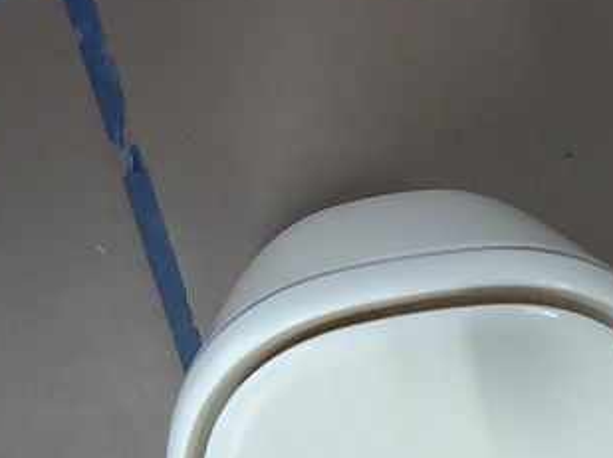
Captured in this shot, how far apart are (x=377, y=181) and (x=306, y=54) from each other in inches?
2.00

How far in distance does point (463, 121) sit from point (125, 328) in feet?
0.474

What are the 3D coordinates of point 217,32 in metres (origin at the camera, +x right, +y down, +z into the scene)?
(-0.030, -0.067, 0.320)

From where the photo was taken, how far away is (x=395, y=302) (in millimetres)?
202

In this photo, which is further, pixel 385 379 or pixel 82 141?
pixel 82 141

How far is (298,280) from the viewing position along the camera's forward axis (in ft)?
0.705

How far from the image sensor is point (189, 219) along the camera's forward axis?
33.4cm

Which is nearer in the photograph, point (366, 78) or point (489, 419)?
point (489, 419)

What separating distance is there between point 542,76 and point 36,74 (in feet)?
0.573

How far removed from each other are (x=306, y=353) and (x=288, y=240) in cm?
8.5

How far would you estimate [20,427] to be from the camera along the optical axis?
0.353 meters

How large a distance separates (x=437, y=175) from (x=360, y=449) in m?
0.143

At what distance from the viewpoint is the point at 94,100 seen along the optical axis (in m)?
0.326

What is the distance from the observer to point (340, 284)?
204mm

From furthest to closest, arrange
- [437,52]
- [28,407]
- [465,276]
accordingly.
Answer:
[28,407] → [437,52] → [465,276]

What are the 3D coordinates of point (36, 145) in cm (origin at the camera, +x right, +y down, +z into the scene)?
(-9.4, -2.9, 33.0)

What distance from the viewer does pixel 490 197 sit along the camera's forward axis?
0.329 meters

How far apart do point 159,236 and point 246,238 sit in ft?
0.103

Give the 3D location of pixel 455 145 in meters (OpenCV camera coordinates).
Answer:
(0.053, -0.030, 0.326)

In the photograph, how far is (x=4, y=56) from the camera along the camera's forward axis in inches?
12.72

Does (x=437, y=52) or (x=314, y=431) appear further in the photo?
(x=437, y=52)

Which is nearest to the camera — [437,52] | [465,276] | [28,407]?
[465,276]

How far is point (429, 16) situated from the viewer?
317mm
